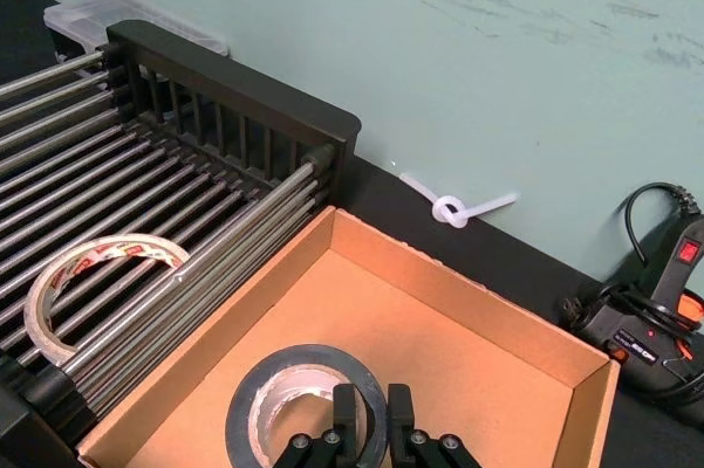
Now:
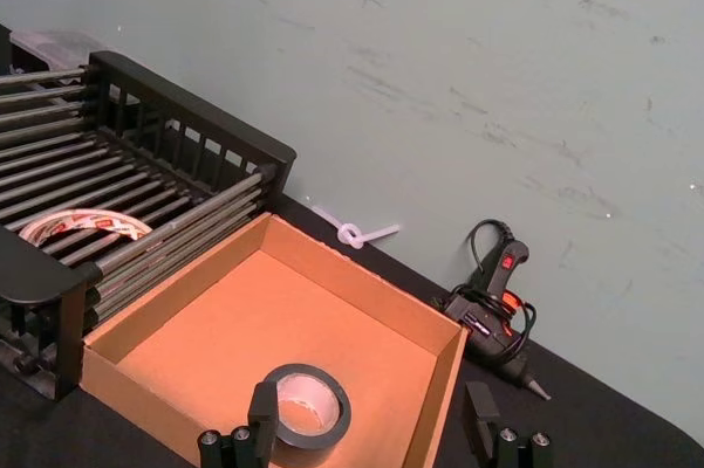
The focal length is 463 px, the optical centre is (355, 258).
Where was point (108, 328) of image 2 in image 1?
[109, 425]
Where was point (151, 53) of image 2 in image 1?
[193, 5]
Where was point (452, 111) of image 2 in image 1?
[593, 22]
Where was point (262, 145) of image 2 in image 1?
[316, 121]
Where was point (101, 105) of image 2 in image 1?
[134, 89]
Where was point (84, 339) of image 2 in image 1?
[78, 448]
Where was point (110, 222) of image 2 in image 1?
[140, 248]
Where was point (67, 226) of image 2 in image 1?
[92, 260]
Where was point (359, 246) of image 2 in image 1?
[461, 224]
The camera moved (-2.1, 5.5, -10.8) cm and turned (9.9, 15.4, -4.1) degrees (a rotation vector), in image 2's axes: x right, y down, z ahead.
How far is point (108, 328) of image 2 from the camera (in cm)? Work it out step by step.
Same point in image 1: (109, 425)
Lens distortion: small
With the camera's turn undone = (109, 425) rotated by (-9.9, -15.4, 4.1) degrees = (-139, 546)
Disparity in x = -139 - 108 = -247 px
Pixels from centre = -139 - 355 = -494 px
Depth = (focal length * move right - pixels from centre * move ahead) / disparity = (463 * (-2.1) - (-494) * (-10.8)) / (-247) = (-972.3 - 5335.2) / (-247) = -6307.5 / (-247) = 25.5 cm
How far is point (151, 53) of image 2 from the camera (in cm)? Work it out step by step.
Same point in image 1: (193, 5)
Lens distortion: small
With the camera's turn undone = (193, 5) rotated by (-9.9, -15.4, 4.1) degrees = (74, 60)
Disparity in x = 74 - 151 = -77 px
Pixels from centre = 74 - 355 = -281 px
Depth = (focal length * move right - pixels from centre * move ahead) / disparity = (463 * (-2.1) - (-281) * (-10.8)) / (-77) = (-972.3 - 3034.8) / (-77) = -4007.1 / (-77) = 52.0 cm
